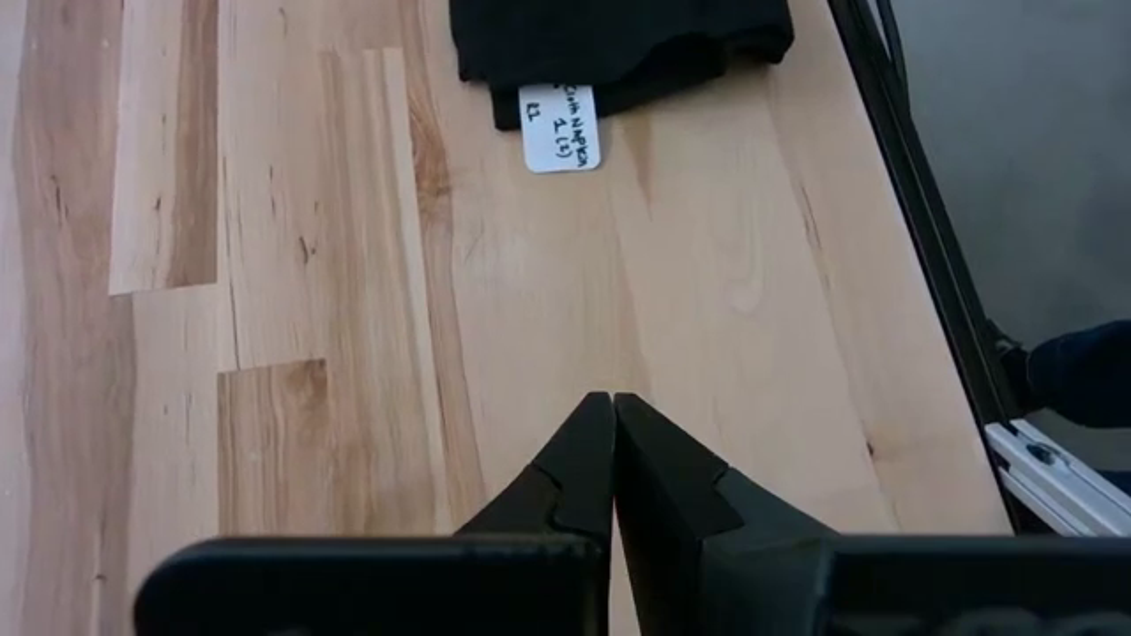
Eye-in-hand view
How wide do my fingers need to spread to hold the white tag in centimeters?
3.5
what depth is the white tag at
Give it in centimeters.
27.1
